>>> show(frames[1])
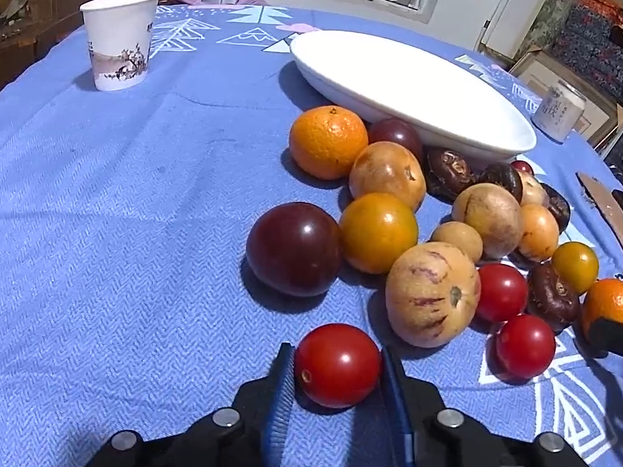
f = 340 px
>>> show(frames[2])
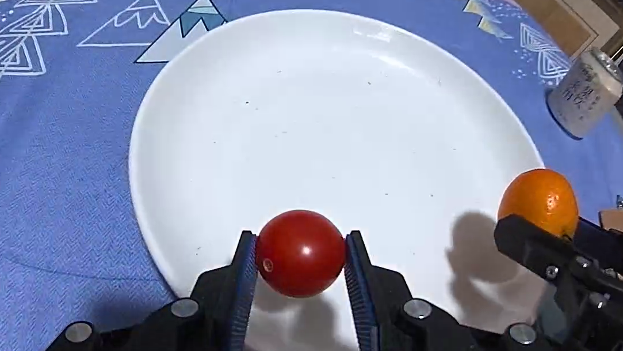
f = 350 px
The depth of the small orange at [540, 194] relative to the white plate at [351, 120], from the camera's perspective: closer.
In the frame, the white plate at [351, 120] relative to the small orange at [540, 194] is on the left.
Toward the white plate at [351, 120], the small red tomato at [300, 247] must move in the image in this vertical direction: up.
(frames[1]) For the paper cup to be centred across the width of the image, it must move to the right.
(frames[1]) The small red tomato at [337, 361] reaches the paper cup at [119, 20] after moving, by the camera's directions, 17 cm to the left, 22 cm up and 7 cm forward.
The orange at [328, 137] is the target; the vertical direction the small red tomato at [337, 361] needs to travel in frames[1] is up.
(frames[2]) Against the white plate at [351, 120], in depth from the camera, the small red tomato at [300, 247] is closer.
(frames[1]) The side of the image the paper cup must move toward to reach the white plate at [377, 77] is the right.
